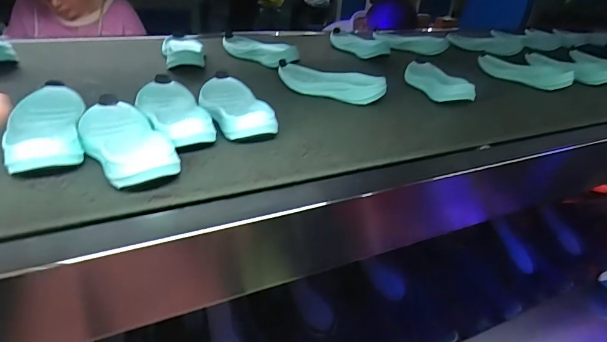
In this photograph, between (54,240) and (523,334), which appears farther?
(523,334)

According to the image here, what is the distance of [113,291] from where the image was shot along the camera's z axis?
26.21 inches

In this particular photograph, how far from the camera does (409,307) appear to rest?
85.1 cm

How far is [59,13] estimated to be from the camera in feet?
3.947

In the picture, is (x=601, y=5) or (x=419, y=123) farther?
(x=601, y=5)

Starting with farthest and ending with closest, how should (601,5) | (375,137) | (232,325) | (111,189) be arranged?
(601,5), (232,325), (375,137), (111,189)

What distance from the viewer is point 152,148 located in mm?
414

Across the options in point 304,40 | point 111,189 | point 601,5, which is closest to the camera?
point 111,189

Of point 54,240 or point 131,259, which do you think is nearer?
point 54,240

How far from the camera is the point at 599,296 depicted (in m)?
0.916

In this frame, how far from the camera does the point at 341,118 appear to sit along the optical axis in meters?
0.601

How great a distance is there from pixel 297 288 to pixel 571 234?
2.723ft

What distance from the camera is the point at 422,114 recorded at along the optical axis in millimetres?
657

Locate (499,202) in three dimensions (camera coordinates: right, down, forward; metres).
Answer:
(0.491, 0.078, 0.983)

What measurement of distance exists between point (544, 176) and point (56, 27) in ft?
4.851

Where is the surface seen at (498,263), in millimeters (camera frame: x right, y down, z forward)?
(498, 236, 1005)

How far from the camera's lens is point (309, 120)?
22.84 inches

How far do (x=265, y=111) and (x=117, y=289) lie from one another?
1.357 ft

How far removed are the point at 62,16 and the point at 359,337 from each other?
1257mm

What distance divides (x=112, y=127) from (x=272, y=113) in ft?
0.671

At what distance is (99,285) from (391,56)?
2.598 feet

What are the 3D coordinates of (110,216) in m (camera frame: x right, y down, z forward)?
(-0.180, 0.043, 0.368)

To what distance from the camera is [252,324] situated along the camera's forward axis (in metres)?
0.773
